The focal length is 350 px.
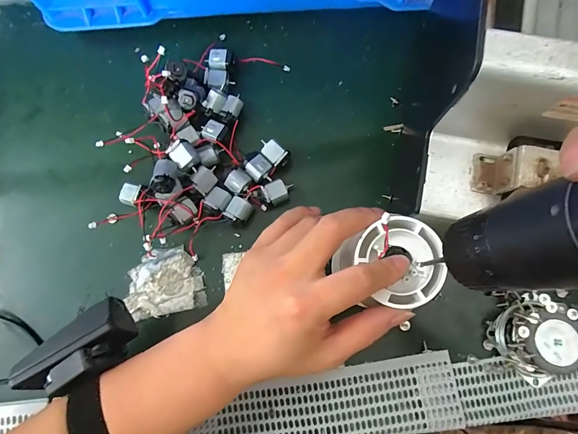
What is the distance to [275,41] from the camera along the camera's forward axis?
326 mm

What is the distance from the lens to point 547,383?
26.4 cm

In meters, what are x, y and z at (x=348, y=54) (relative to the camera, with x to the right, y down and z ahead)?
(0.055, -0.152, 0.324)

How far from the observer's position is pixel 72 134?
0.319m

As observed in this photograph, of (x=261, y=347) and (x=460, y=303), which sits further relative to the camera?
(x=460, y=303)

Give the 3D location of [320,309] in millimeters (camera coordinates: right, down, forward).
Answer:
(16, 47, 178)

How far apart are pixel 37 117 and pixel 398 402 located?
38.9 cm

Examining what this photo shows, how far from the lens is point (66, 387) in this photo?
0.215 m

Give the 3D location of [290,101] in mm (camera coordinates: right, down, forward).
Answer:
(2, -105, 318)

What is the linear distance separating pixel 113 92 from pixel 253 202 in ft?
0.550

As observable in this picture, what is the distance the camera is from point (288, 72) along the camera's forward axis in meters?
0.317

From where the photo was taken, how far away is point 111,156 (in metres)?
0.309

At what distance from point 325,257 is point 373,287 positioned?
31 mm

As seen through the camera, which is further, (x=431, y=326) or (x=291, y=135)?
(x=291, y=135)

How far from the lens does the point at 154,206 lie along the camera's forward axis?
29.6cm

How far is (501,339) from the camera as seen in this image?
27.0 centimetres

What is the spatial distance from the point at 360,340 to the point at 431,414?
4.66 inches

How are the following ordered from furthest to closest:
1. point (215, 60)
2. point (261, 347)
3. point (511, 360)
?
point (215, 60)
point (511, 360)
point (261, 347)

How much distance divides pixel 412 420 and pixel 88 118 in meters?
0.369

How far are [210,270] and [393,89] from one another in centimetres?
22.6

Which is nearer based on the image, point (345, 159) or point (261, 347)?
point (261, 347)

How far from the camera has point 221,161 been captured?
0.986ft

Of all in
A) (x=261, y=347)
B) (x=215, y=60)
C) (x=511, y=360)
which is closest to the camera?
(x=261, y=347)
